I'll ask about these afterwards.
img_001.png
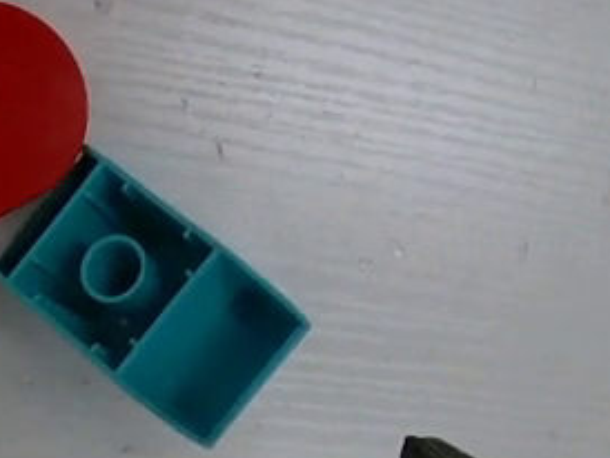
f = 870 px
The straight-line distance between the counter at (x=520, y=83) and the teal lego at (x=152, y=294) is 11 cm.
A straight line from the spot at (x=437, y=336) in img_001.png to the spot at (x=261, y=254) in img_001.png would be 5 cm long.
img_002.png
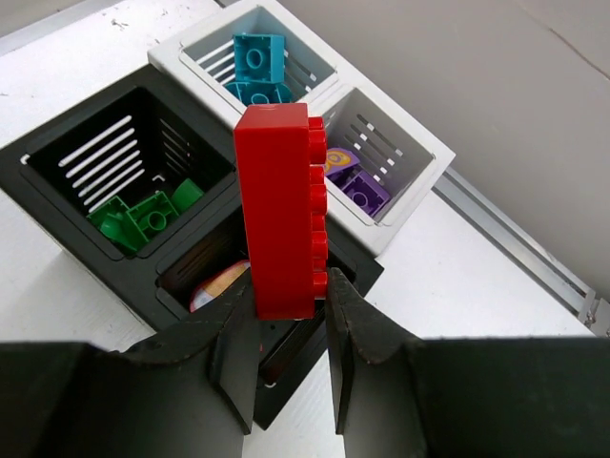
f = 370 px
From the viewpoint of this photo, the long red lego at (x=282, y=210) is 11 cm away.
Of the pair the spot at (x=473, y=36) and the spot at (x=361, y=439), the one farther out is the spot at (x=473, y=36).
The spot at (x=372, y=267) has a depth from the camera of 22 cm.
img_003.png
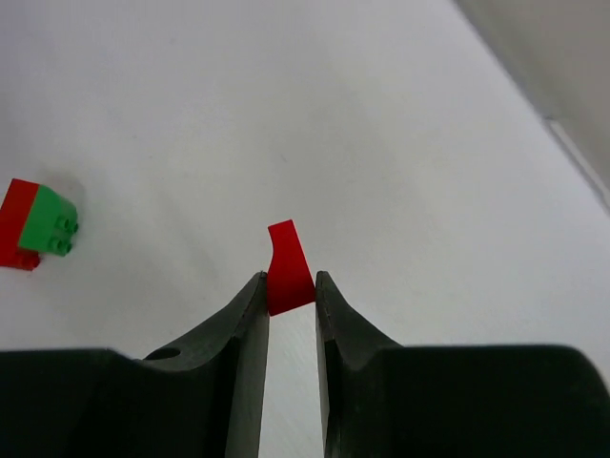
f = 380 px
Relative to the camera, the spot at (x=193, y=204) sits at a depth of 31 cm.
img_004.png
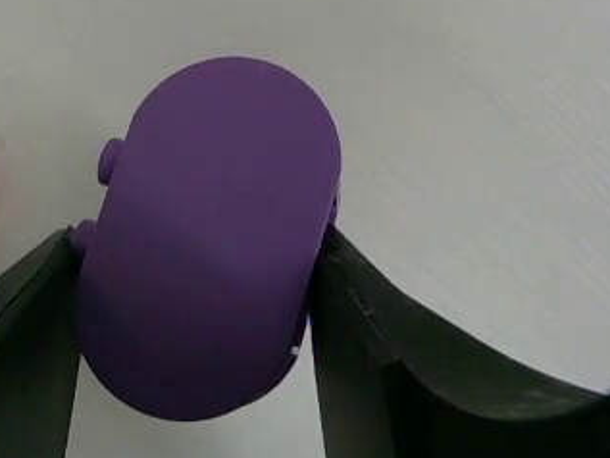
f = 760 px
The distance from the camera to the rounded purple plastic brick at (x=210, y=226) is 13 cm.
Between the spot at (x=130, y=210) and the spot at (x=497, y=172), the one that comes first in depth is the spot at (x=130, y=210).
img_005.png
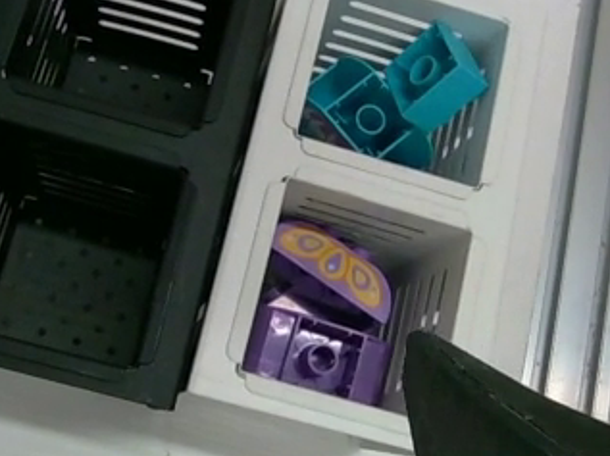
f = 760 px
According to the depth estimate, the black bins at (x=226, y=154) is 28 cm from the camera.
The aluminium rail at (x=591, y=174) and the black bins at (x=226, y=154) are 29 cm apart.
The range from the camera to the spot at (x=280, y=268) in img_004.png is 13 cm.
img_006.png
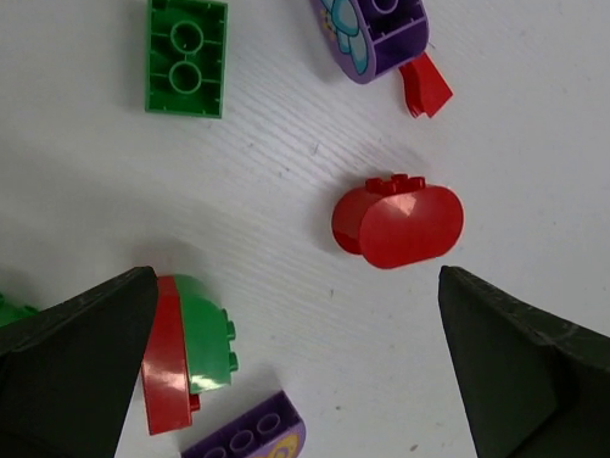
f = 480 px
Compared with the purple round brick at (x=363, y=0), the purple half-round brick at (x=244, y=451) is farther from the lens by 3 cm.
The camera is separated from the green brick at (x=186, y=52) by 20 cm.
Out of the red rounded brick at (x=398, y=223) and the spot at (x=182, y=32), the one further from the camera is the red rounded brick at (x=398, y=223).
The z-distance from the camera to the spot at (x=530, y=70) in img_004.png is 29 cm.
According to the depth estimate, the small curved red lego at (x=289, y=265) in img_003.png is 14 cm from the camera.
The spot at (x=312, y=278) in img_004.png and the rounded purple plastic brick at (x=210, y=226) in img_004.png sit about 2 cm from each other.
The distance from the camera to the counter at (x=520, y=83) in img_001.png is 23 cm.
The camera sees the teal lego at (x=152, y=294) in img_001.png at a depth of 16 cm.
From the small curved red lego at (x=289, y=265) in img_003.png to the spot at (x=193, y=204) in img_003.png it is 19 cm.
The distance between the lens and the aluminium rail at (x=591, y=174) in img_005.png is 49 cm.
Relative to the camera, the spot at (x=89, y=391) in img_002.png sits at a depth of 4 cm.
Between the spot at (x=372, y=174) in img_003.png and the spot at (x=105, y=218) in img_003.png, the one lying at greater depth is the spot at (x=372, y=174) in img_003.png.
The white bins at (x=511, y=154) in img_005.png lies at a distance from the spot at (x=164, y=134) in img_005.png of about 14 cm.
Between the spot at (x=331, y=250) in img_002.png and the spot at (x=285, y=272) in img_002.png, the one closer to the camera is the spot at (x=285, y=272) in img_002.png.
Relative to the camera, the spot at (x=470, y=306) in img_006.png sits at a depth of 12 cm.
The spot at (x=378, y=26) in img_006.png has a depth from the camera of 21 cm.
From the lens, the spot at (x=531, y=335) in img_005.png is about 46 cm away.
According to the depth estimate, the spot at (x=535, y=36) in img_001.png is 23 cm from the camera.
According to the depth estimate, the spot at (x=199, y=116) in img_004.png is 13 cm from the camera.
